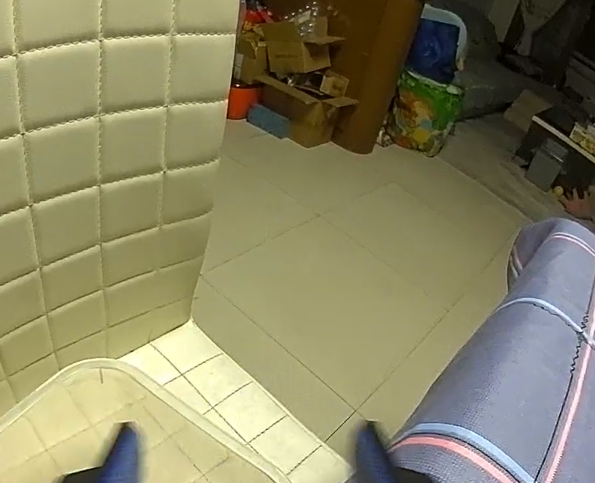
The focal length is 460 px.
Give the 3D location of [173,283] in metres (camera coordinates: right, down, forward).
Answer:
(-0.143, 0.047, 0.521)

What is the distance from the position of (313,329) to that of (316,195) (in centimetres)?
72.7

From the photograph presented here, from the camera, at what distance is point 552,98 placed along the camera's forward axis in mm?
4443

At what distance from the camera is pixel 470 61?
12.927ft

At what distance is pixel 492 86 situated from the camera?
345.4cm

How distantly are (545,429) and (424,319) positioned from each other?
1301 millimetres

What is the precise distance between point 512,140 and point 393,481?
396.2cm

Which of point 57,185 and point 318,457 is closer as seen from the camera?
point 57,185

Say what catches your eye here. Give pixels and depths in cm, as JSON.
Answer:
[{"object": "bin", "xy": [173, 398], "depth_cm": 33.4}]

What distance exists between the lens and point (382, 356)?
1.30m

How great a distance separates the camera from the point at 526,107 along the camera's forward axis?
13.144 feet

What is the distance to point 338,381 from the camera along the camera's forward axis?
118.8cm

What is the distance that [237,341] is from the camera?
1208 mm

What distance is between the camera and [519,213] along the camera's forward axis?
7.929 feet

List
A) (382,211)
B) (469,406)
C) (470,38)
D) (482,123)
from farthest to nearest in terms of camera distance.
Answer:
1. (470,38)
2. (482,123)
3. (382,211)
4. (469,406)

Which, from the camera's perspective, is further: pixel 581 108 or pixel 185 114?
pixel 581 108

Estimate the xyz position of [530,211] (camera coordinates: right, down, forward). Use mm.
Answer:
(1379, -226, 2500)

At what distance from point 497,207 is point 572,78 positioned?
152.80 inches
